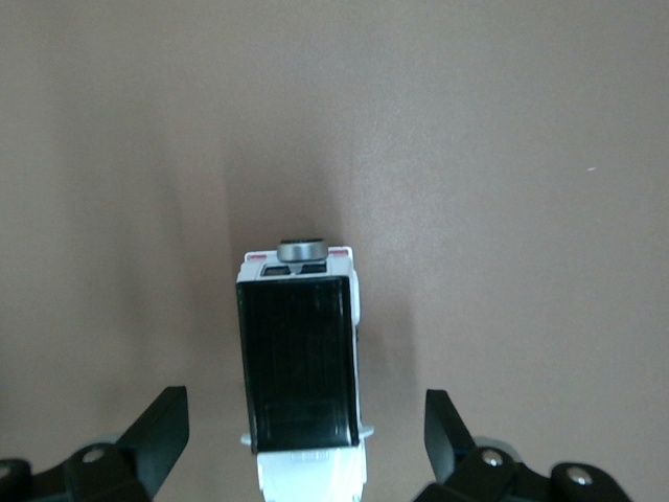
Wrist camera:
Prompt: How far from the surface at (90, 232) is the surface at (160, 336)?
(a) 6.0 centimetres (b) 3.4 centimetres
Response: (a)

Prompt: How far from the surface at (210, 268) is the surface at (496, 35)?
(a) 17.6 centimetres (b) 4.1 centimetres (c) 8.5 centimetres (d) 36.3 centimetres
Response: (a)

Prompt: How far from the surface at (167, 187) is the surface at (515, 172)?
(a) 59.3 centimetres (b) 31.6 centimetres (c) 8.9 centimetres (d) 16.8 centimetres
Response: (d)

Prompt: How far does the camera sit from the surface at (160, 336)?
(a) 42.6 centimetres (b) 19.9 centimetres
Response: (b)

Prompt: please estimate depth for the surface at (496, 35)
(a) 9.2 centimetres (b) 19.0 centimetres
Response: (b)

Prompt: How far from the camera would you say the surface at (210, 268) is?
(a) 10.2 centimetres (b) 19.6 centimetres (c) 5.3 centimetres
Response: (b)

